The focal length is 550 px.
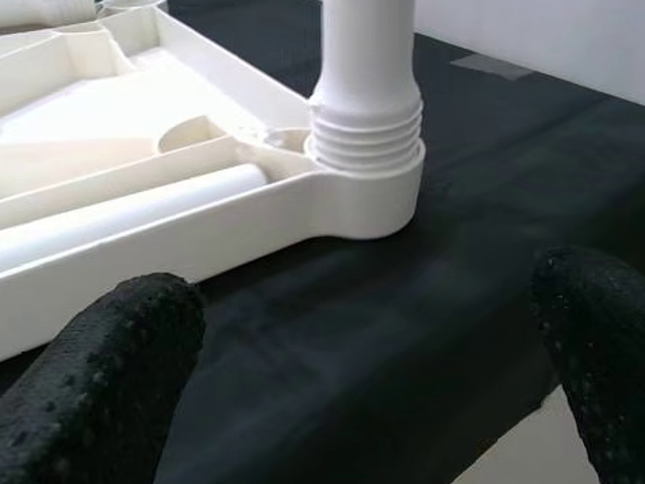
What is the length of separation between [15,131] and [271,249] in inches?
8.03

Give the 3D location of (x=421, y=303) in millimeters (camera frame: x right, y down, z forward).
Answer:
(40, 25, 223)

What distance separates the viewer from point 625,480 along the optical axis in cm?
7.4

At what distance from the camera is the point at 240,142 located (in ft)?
0.860

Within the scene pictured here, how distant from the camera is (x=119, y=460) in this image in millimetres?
70

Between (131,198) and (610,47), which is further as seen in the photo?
(610,47)

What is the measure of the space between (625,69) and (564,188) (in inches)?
5.12

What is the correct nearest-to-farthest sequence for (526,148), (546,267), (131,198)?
(546,267) → (131,198) → (526,148)

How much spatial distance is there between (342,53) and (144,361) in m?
0.167

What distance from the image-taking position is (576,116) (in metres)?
0.356

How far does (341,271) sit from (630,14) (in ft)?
0.879

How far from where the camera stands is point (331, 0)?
20.7cm

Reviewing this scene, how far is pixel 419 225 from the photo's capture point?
0.868ft

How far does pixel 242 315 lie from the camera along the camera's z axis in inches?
8.54

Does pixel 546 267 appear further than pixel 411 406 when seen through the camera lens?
No

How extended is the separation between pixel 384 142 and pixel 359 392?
99 mm

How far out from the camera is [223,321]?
0.215 meters

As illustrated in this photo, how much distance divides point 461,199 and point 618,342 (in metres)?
0.214

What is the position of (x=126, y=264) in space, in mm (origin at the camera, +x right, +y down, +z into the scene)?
(-71, 8, 201)

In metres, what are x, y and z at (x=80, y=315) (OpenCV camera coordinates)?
(-0.034, 0.010, 0.077)

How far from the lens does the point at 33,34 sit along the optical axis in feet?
1.252

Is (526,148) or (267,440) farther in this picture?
(526,148)

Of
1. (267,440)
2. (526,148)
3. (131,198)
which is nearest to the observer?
(267,440)
